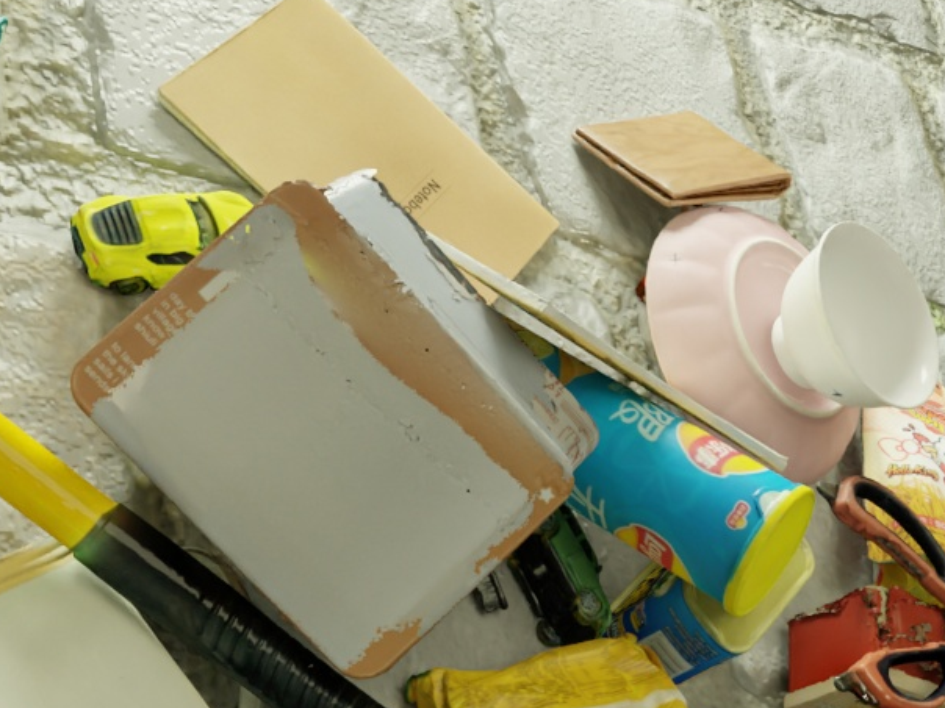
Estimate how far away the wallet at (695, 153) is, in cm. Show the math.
Endpoints: (574, 133), (790, 184)
Physical size ≈ 14.6 cm
Apparent size = √((790 − 574)² + (184 − 133)²) = 222 px
Focal length ≈ 1440 px
Depth = focal length × physical size / apparent size = 1440 × 14.6 / 222 = 94.7 cm
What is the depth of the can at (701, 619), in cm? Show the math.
Endpoints: (610, 607), (807, 579)
Physical size ≈ 10.7 cm
Apparent size = √((807 − 610)² + (607 − 579)²) = 199 px
Depth = focal length × physical size / apparent size = 1440 × 10.7 / 199 = 77.4 cm
